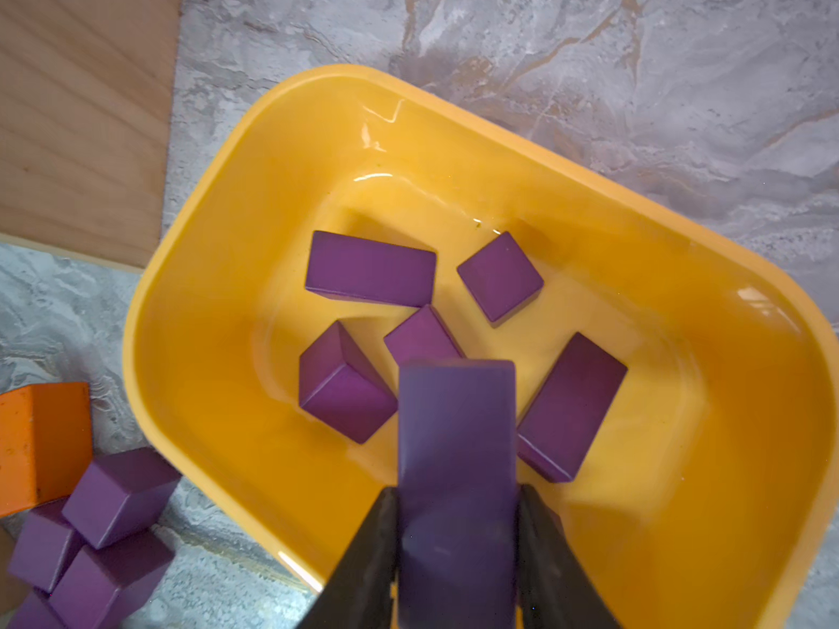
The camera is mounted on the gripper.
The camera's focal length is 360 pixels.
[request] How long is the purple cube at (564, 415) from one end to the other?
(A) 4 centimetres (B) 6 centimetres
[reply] B
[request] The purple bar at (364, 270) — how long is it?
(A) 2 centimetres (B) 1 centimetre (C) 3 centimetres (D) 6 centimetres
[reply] D
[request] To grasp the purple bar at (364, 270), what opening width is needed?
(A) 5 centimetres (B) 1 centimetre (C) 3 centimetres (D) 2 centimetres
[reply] C
